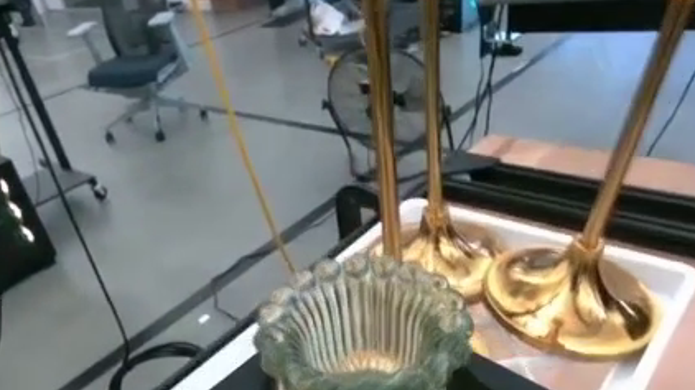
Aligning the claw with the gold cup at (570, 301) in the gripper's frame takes 8.9 cm to the right and 2.3 cm down.
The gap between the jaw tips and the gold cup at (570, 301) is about 12.7 cm.
